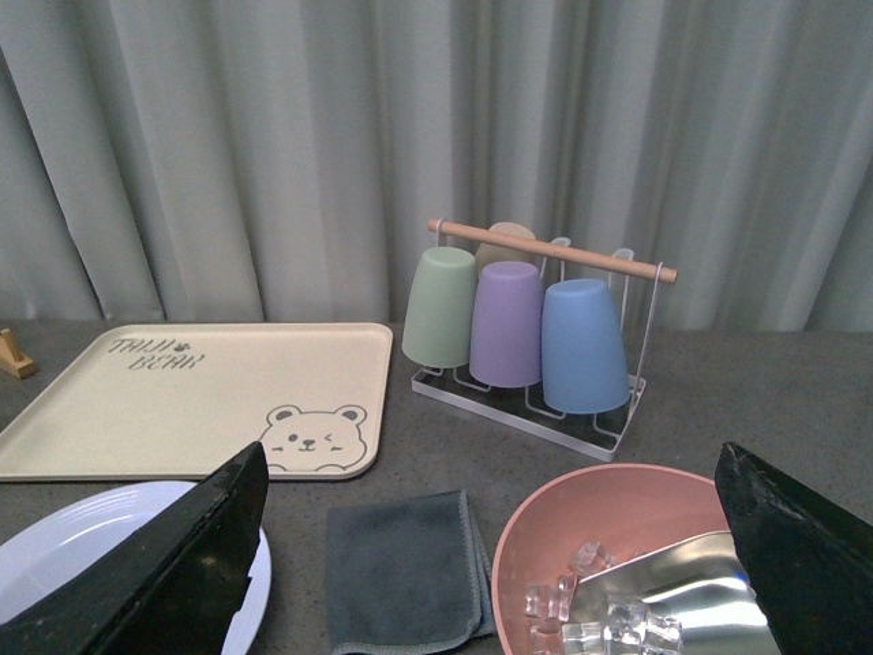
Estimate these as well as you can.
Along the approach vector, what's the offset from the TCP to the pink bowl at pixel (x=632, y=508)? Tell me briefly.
Still 0.192 m.
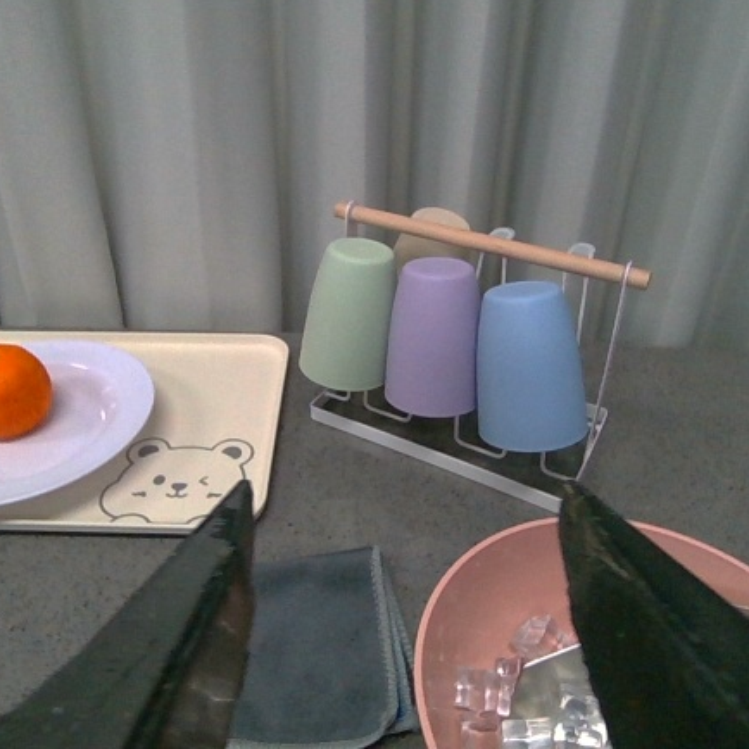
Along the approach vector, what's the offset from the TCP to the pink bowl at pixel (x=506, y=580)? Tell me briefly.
Still 0.181 m.
